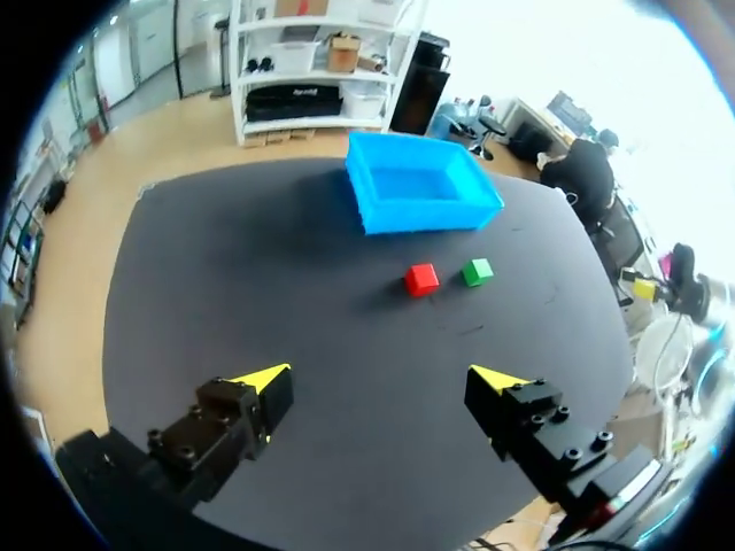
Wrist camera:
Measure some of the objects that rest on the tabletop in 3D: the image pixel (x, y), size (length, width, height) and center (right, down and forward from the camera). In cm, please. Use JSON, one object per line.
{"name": "red cube", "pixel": [420, 279], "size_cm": [3.5, 3.1, 3.1], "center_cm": [6.7, 0.9, 30.1]}
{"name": "green cube", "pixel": [477, 272], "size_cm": [3.3, 3.2, 3.0], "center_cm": [15.7, -0.2, 32.6]}

